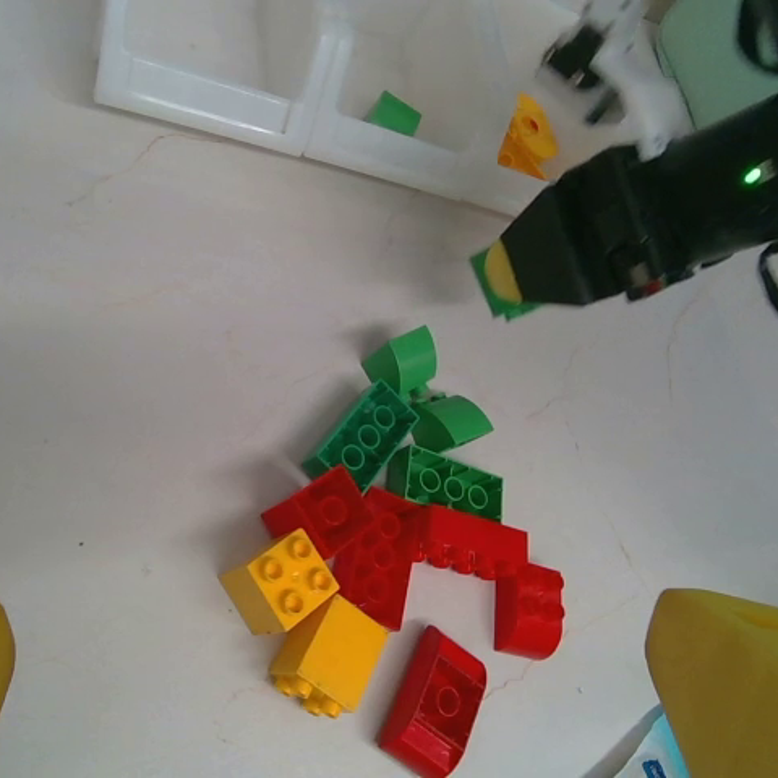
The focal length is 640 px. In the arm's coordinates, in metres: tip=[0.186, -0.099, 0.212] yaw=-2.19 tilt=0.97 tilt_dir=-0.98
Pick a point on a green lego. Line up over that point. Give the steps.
Green lego: pixel (393, 114)
Where the gripper would land: (101, 665)
Gap right in the picture ≈ 0.137 m
Gap up in the picture ≈ 0.336 m
Picture right, in the arm's axes = (cos(yaw), sin(yaw)) = (cos(-2.19), sin(-2.19)) = (-0.580, -0.814)
Picture up, in the arm's axes = (-sin(yaw), cos(yaw)) = (0.814, -0.580)
Move = gap right · picture right + gap up · picture up = 0.137 · (-0.580, -0.814) + 0.336 · (0.814, -0.580) = (0.194, -0.306) m
Target = tip + move = (0.186, -0.099) + (0.194, -0.306) = (0.380, -0.405) m
Length of the move = √(0.194² + (-0.306)²) = 0.362 m
Lined up before moving (within 0.02 m)? 0.362 ≥ 0.02, so no
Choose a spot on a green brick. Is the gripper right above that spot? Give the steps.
Green brick: pixel (495, 302)
Where the gripper would land: (101, 665)
Gap right in the picture ≈ 0.167 m
Gap up in the picture ≈ 0.177 m
Picture right, in the arm's axes = (cos(yaw), sin(yaw)) = (cos(-2.19), sin(-2.19)) = (-0.580, -0.814)
Picture up, in the arm's axes = (-sin(yaw), cos(yaw)) = (0.814, -0.580)
Move = gap right · picture right + gap up · picture up = 0.167 · (-0.580, -0.814) + 0.177 · (0.814, -0.580) = (0.047, -0.239) m
Target = tip + move = (0.186, -0.099) + (0.047, -0.239) = (0.233, -0.338) m
Length of the move = √(0.047² + (-0.239)²) = 0.244 m
Lined up (within 0.02 m)? 0.244 ≥ 0.02, so no
